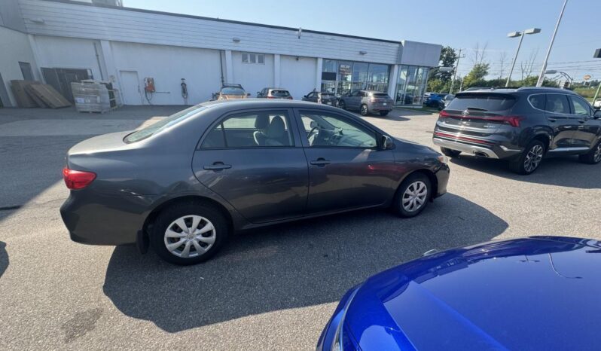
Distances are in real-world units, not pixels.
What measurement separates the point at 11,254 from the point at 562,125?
9.70 m

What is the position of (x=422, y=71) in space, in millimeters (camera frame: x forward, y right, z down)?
(27656, 12690, -10816)

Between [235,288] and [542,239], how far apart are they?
2.48m

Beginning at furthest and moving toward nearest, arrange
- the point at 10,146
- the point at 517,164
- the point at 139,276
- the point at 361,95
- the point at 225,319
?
the point at 361,95 → the point at 10,146 → the point at 517,164 → the point at 139,276 → the point at 225,319

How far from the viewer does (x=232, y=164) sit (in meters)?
2.62

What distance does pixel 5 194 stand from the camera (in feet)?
13.9

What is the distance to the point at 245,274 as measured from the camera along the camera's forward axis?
262 centimetres

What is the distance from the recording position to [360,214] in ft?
12.8

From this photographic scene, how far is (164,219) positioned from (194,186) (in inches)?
16.6

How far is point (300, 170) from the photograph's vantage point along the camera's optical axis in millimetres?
2900

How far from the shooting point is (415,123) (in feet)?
49.9

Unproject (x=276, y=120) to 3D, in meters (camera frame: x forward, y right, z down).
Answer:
(3.03, -0.27, -0.62)

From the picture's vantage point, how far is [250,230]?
9.55ft

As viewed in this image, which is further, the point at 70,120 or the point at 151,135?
the point at 70,120

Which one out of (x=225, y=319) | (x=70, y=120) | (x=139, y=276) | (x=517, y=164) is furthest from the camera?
(x=70, y=120)

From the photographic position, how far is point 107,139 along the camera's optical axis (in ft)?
9.30

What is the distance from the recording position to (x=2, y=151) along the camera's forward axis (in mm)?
6734

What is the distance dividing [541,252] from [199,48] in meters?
22.9

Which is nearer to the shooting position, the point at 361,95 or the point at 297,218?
the point at 297,218

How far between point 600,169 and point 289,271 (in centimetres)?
881

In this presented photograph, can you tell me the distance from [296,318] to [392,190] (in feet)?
6.94

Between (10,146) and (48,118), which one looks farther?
(48,118)

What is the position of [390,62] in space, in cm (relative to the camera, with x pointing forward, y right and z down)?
(2597, 876, -1096)
